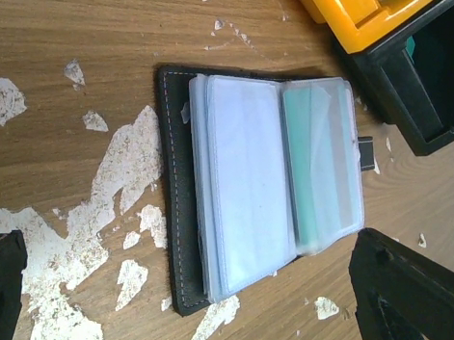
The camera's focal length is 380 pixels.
Prompt: Relative to the teal card at (322,164), is steering to the left a move away from or toward it?
(1) away from (2) toward
Response: (1) away from

Prompt: If this image were rotated 180 degrees, which side of the gripper would the teal card at (322,164) be on, right or left?
(1) left (2) right
Response: (1) left

